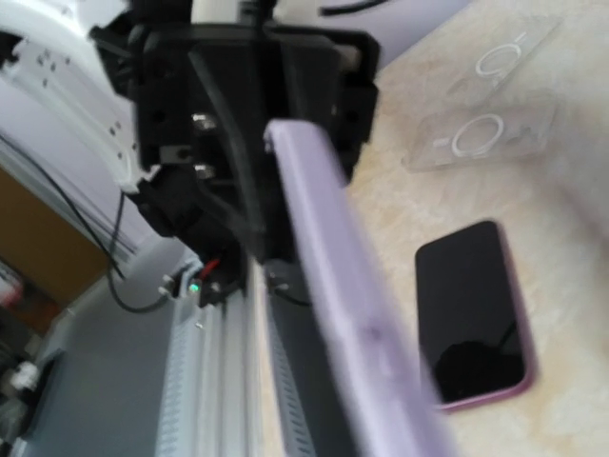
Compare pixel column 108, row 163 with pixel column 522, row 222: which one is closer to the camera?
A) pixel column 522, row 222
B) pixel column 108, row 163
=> A
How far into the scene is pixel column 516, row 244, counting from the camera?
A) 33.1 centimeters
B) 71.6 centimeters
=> A
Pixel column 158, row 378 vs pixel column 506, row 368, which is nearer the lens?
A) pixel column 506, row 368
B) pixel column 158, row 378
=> A
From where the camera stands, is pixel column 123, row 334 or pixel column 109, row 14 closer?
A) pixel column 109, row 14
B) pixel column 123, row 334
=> A
